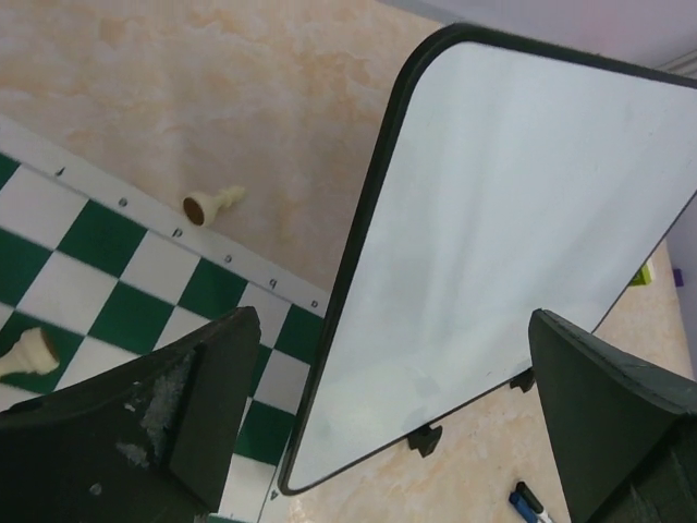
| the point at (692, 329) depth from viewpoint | 0.81 m. |
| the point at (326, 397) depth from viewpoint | 0.26 m. |
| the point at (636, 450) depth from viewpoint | 0.07 m. |
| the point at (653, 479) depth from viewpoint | 0.07 m. |
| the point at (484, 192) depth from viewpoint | 0.22 m. |
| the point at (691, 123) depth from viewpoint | 0.31 m. |
